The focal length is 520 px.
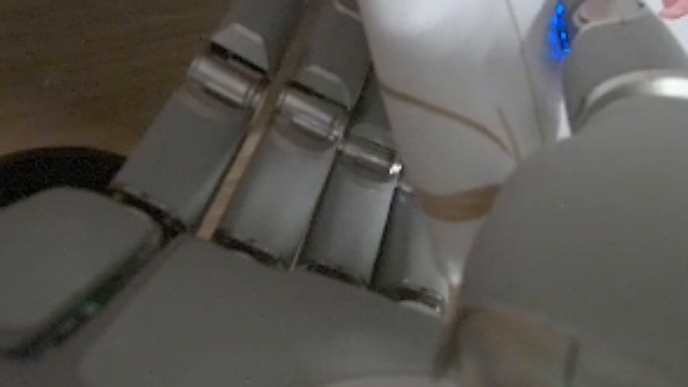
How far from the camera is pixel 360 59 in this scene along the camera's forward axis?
0.107 meters

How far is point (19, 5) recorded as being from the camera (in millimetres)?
157

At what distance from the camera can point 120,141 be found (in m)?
0.204

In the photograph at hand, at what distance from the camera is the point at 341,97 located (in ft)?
0.345

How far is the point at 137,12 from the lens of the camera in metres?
0.166

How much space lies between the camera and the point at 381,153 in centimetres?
10.8

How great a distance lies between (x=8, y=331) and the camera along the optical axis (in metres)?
0.059
